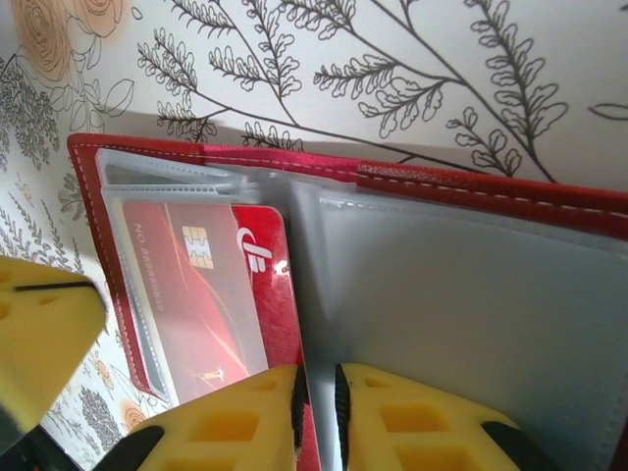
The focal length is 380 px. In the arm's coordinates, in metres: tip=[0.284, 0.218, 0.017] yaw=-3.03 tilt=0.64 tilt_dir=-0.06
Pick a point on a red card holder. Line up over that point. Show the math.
Red card holder: at (599, 211)
Going straight down, the gripper lands at: (321, 381)
Gap right in the image ≈ 0.047 m
Gap up in the image ≈ 0.049 m
Image right, in the arm's axes = (cos(yaw), sin(yaw)) = (cos(-3.03), sin(-3.03)) = (-0.994, -0.111)
Image up, in the arm's axes = (-sin(yaw), cos(yaw)) = (0.111, -0.994)
Move = gap right × image right + gap up × image up = 0.047 × (-0.994, -0.111) + 0.049 × (0.111, -0.994) = (-0.041, -0.054) m
New position = tip + move = (0.284, 0.218) + (-0.041, -0.054) = (0.243, 0.164) m
Distance to move = √((-0.041)² + (-0.054)²) = 0.068 m
Lined up already (within 0.02 m)? 0.068 ≥ 0.02, so no
